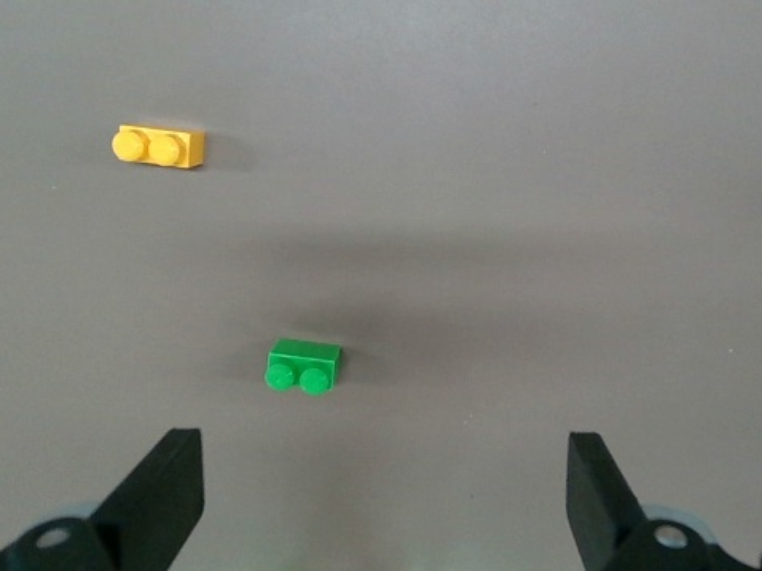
Horizontally in the image, the green two-stud brick near (303, 366) is, relative to the yellow block near (158, 145), to the right.
In this shot, the vertical image direction of the yellow block near (158, 145) with respect to the green two-stud brick near (303, 366) is up.
